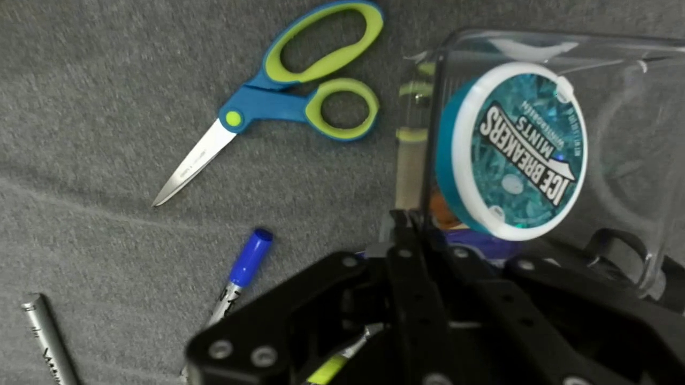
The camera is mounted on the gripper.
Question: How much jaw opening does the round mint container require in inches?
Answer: roughly 2.7 inches

